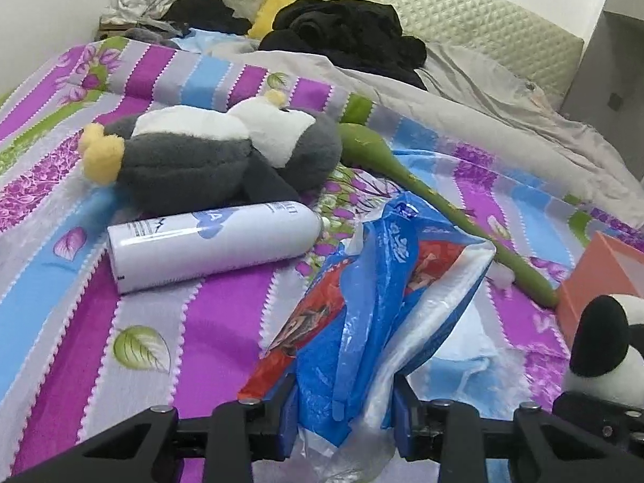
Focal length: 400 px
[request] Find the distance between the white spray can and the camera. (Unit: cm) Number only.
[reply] 33.3
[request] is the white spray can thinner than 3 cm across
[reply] no
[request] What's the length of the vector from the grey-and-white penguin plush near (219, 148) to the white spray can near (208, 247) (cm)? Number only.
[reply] 11.3
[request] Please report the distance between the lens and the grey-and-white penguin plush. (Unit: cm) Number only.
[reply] 37.2
